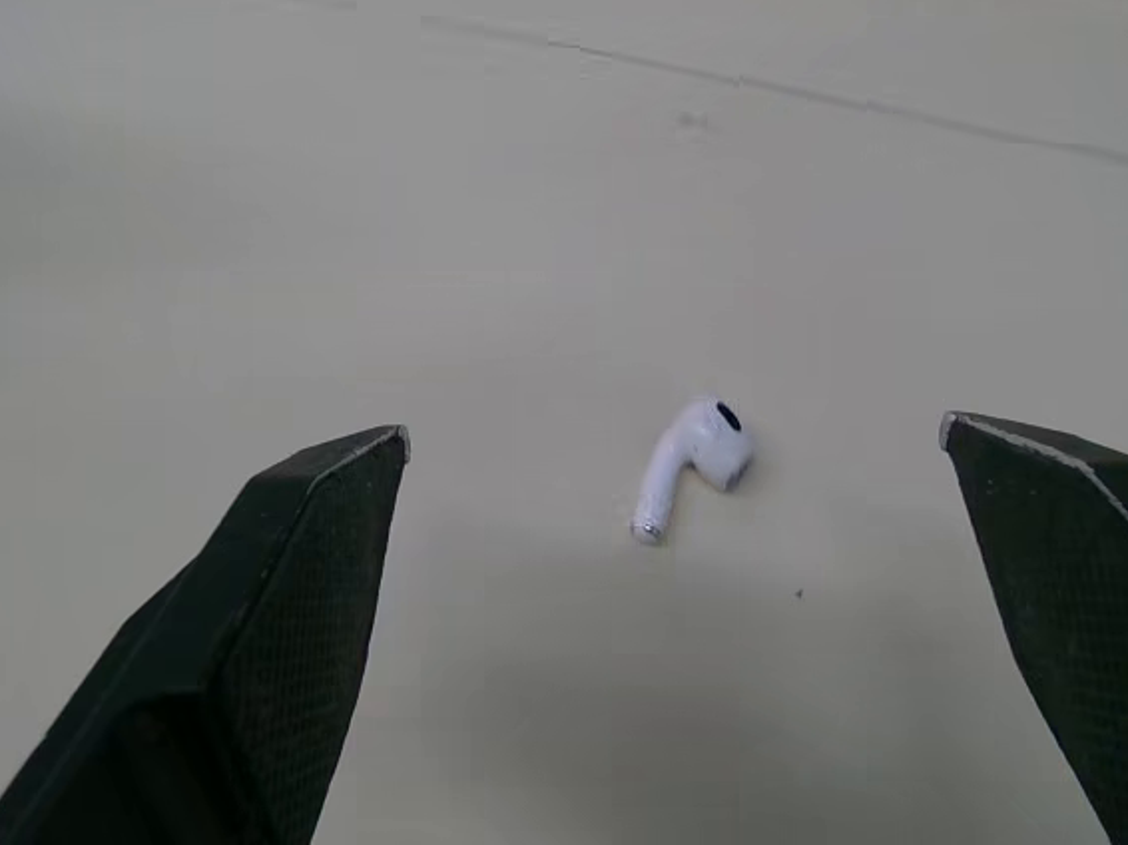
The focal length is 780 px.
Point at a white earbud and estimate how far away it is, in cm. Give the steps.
Pixel: (706, 437)
Edge pixels: (632, 524), (738, 418)
Apparent size = √((738 - 632)² + (524 - 418)²) = 150 px
Real size ≈ 3.1 cm
Distance = focal length · real size / apparent size = 780 · 3.1 / 150 = 16.1 cm
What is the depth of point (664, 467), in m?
0.157
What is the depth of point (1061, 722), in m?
0.076
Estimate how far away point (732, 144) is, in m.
0.233
